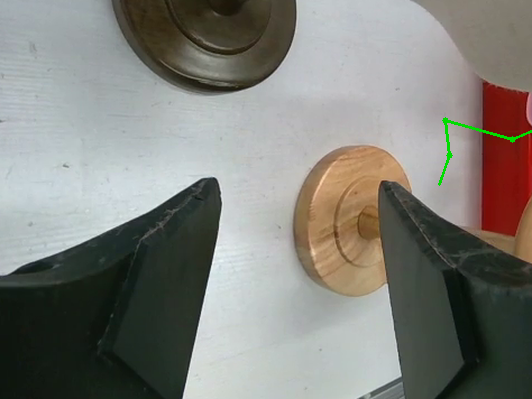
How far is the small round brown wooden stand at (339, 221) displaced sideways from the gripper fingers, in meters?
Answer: right by 0.029
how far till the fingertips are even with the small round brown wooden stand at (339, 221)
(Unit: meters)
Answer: 0.129
